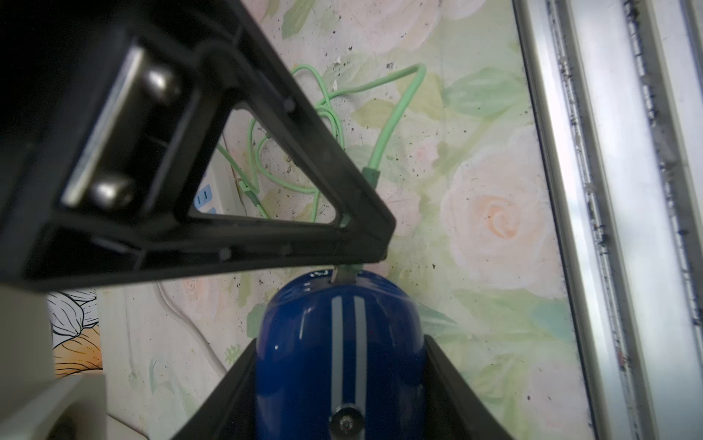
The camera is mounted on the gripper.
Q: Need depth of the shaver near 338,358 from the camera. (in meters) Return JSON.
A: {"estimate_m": 0.066}
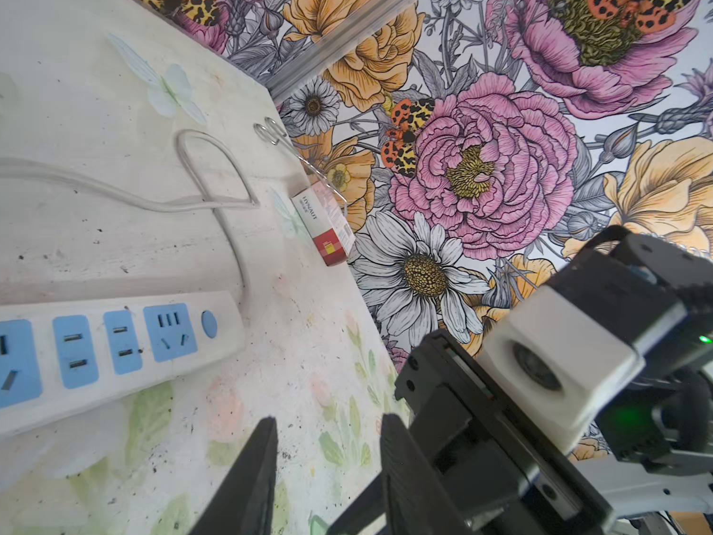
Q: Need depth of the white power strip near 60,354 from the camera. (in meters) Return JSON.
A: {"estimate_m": 0.148}
